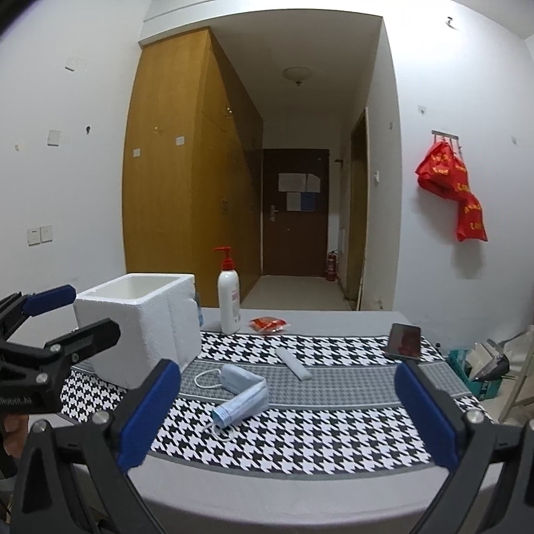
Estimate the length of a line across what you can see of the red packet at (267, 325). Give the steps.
True span ~ 8.7 cm
Edges: (250, 325), (285, 325)
Span in pixels = 285 - 250 = 35 px
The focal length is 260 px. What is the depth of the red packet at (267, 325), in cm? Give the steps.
Depth = focal length * true span / span in pixels = 260 * 8.7 / 35 = 64.6 cm
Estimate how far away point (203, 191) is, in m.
1.695
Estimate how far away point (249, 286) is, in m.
3.367
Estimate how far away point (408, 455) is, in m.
0.249
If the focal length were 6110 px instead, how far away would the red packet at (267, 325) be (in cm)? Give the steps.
Depth = focal length * true span / span in pixels = 6110 * 8.7 / 35 = 1518.8 cm
